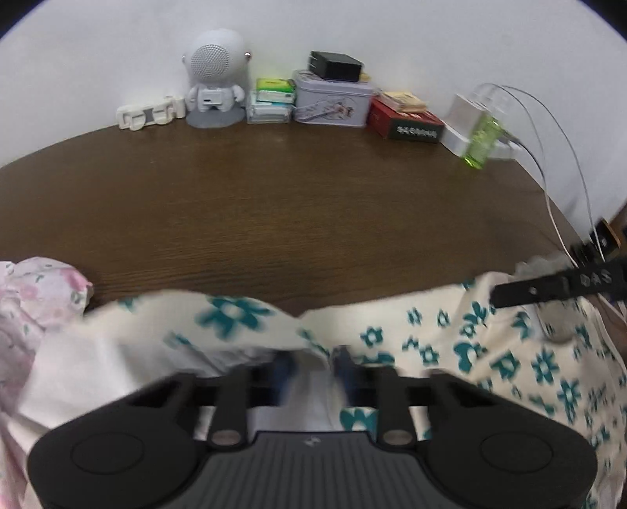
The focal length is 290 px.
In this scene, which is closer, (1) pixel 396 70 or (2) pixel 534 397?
(2) pixel 534 397

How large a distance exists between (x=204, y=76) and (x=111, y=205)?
190mm

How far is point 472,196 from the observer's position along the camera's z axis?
317 mm

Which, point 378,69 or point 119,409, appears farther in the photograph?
point 378,69

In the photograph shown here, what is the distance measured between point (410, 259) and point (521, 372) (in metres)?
0.133

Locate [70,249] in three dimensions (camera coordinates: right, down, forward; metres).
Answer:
(-0.211, -0.025, 0.189)

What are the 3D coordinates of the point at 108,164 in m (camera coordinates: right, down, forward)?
(-0.240, -0.134, 0.262)

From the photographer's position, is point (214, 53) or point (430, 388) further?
point (214, 53)

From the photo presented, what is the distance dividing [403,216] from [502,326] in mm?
136

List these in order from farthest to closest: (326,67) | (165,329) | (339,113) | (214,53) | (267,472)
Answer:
(339,113), (326,67), (214,53), (165,329), (267,472)

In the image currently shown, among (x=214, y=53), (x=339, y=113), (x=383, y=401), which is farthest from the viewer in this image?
(x=339, y=113)

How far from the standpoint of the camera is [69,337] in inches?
5.16

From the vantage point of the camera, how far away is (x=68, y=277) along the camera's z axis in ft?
0.469

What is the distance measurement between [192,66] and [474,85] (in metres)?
0.463

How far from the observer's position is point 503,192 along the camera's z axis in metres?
0.346

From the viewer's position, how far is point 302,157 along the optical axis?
30.2cm

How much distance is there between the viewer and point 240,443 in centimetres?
5.6

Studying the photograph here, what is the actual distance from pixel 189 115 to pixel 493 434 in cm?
42.7

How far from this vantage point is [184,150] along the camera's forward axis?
0.946ft

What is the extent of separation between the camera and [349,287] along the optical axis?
0.685 feet

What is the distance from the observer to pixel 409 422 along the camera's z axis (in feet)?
0.211

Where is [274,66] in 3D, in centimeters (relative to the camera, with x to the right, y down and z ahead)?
(-5.7, -30.0, 33.4)

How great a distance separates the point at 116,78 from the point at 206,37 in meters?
0.159
